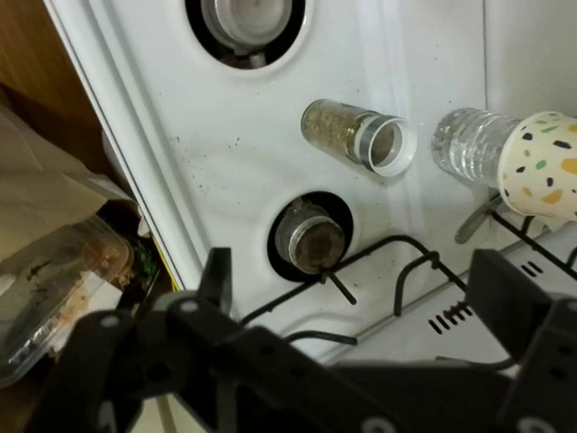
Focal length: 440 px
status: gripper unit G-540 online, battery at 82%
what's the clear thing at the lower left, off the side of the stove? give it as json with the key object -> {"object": "plastic food container"}
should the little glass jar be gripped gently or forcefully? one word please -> gently
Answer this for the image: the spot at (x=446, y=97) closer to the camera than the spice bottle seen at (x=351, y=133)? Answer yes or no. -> No.
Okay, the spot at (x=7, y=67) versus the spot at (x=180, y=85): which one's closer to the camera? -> The spot at (x=180, y=85).
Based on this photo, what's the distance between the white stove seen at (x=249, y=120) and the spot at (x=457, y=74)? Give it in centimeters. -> 22.0 cm.
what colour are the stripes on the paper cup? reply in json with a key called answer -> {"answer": "the cup has no stripes, it's pale with multicoloured specks"}
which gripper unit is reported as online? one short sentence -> the gripper unit online is G-540.
